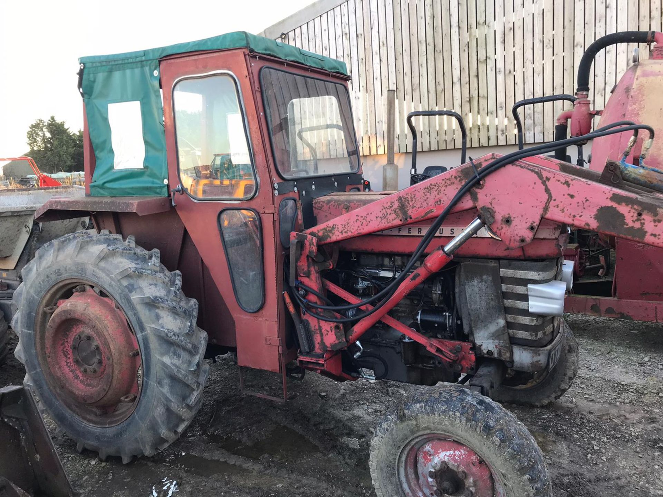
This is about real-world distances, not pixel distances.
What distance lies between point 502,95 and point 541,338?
5.92 metres

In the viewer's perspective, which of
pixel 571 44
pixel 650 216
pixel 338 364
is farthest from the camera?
pixel 571 44

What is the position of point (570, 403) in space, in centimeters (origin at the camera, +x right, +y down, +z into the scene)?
(176, 114, 384)

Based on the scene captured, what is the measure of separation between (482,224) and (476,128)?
5939 millimetres

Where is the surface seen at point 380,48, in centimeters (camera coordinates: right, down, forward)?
(79, -327, 852)

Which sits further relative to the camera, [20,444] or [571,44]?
[571,44]

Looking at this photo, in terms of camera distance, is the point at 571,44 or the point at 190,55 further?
the point at 571,44

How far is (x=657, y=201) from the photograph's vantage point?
2.19m

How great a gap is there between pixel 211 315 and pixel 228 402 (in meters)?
0.92

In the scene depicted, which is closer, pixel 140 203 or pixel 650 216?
pixel 650 216

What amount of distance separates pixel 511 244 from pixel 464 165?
43cm

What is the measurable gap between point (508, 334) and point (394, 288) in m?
0.64

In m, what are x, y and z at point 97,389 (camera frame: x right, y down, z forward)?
(-1.43, 0.86, 3.19)

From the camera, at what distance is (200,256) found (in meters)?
3.35

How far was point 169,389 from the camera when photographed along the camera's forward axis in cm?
289

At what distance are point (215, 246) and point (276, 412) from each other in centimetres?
140

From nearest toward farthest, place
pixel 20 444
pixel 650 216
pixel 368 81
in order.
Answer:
1. pixel 650 216
2. pixel 20 444
3. pixel 368 81

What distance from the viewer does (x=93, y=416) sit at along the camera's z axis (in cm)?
331

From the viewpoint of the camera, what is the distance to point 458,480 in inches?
95.7

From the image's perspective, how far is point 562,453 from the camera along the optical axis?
3.23 meters

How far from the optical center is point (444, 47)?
8.01 meters

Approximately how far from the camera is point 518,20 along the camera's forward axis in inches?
293

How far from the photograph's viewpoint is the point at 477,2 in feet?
25.1
